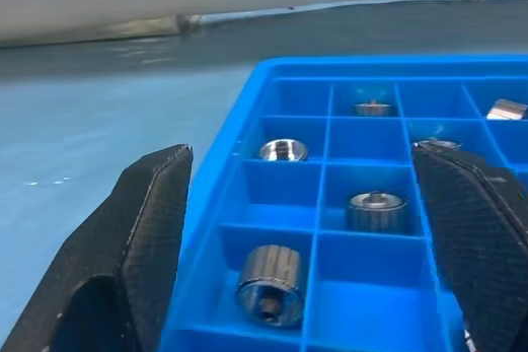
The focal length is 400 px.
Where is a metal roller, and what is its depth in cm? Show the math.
Location: (269, 291)
Opposite edges: (266, 325), (276, 245)
Apparent size = √((276 − 266)² + (325 − 245)²) = 81 px
Physical size ≈ 3.7 cm
Depth = focal length × physical size / apparent size = 400 × 3.7 / 81 = 18.3 cm
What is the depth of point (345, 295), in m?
0.19
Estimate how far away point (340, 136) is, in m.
0.28
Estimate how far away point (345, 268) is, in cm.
19.6
